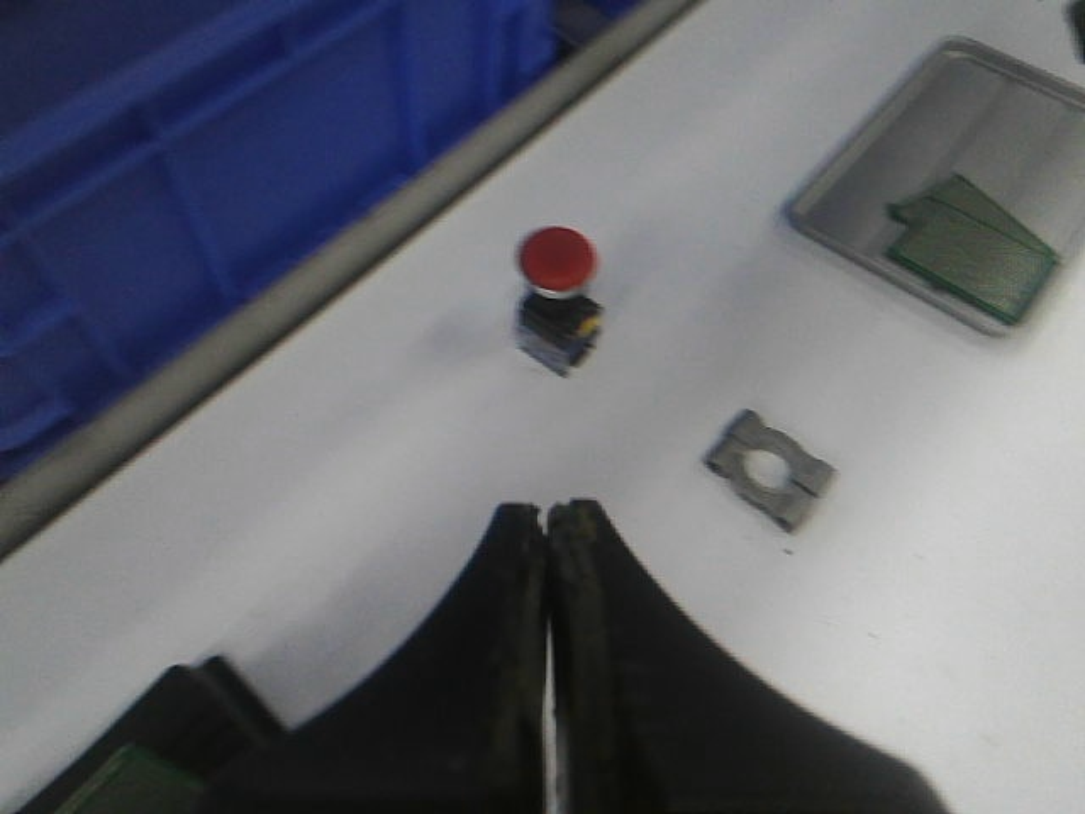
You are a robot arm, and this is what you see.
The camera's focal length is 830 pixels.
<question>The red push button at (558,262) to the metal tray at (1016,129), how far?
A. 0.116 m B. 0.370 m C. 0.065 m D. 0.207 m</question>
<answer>B.</answer>
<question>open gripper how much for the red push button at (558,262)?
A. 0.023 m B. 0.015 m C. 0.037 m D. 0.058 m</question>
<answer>C.</answer>
